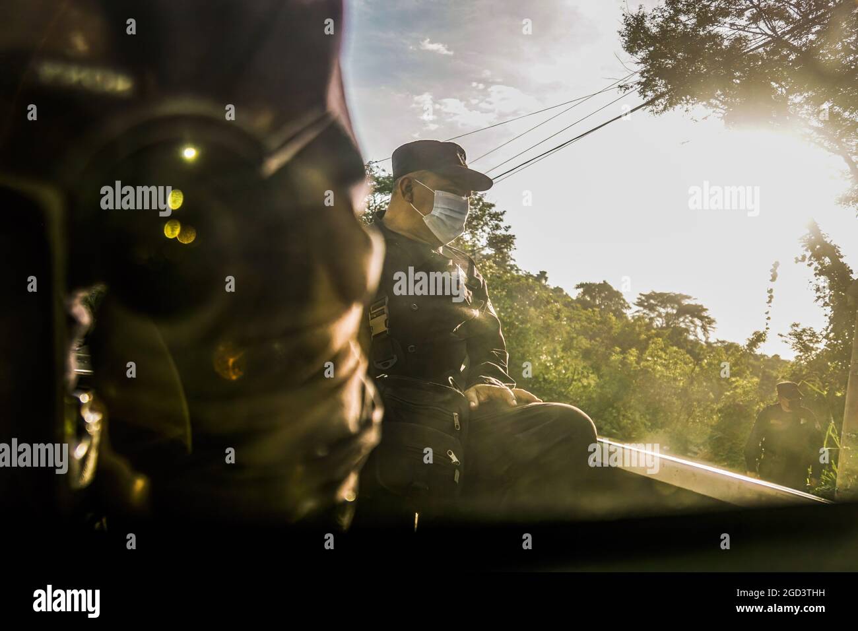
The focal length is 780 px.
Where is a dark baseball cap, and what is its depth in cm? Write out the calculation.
Position in the image: (438, 163)
Opposite edges: (394, 151), (494, 183)
Size in the image = √((494 - 394)² + (183 - 151)²) = 105 px
Real size ≈ 28.8 cm
Depth = focal length · real size / size in the image = 780 · 28.8 / 105 = 213.9 cm
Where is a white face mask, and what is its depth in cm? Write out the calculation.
Position in the image: (446, 214)
Opposite edges: (440, 191), (451, 240)
Size in the image = √((451 - 440)² + (240 - 191)²) = 50 px
Real size ≈ 13.9 cm
Depth = focal length · real size / size in the image = 780 · 13.9 / 50 = 216.8 cm
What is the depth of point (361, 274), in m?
0.76
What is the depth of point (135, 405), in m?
0.77
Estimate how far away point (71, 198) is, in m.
0.74
